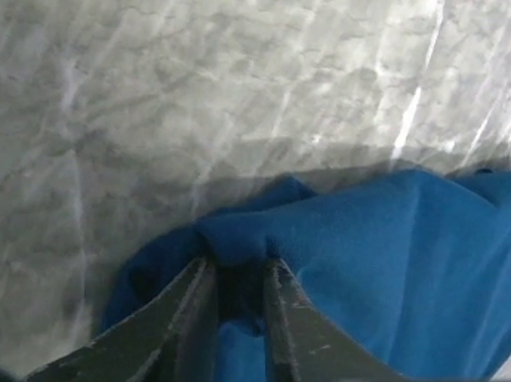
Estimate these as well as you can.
What distance lies between the blue cloth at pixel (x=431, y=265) and the tips of the gripper? Tell me briefly.
My estimate: 11.3 cm.
